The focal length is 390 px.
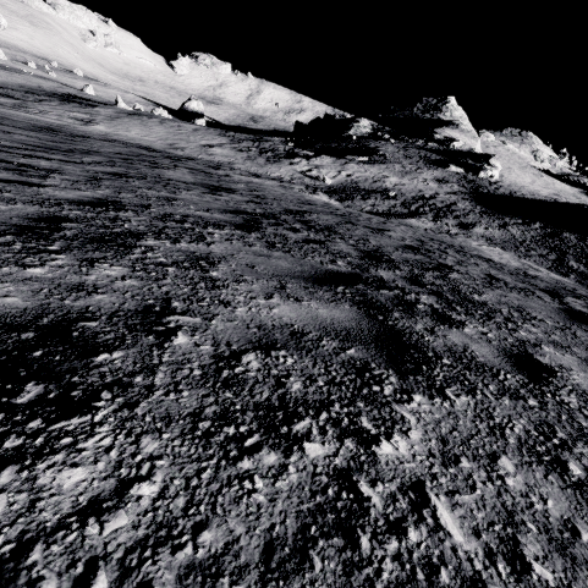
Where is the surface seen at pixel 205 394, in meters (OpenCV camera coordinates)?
(-0.34, 0.38, 1.48)

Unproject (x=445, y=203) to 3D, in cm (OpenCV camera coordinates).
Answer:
(1091, -648, 2866)

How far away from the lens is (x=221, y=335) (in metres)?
2.03

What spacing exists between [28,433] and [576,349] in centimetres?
444

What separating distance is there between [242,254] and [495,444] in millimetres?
3002

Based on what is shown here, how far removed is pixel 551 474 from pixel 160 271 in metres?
2.52

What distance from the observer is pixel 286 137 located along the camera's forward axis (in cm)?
5581

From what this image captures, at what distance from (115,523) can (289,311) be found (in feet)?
6.29

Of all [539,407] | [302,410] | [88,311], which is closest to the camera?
[302,410]

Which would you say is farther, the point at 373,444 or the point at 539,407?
the point at 539,407

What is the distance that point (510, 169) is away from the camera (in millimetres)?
54765

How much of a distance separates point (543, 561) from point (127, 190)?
281 inches

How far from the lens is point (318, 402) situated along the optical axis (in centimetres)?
163

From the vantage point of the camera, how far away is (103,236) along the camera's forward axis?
336cm

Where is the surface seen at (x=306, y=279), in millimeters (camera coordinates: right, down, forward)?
(115, -136, 3787)

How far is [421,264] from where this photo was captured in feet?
23.5

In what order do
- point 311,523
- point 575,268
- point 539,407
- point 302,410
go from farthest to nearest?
point 575,268, point 539,407, point 302,410, point 311,523

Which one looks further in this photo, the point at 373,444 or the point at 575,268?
the point at 575,268

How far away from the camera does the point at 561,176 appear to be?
69.8 meters

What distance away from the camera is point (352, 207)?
23616 mm

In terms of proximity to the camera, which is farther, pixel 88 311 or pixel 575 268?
pixel 575 268

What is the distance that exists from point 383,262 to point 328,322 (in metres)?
3.79

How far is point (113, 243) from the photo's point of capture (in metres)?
3.20
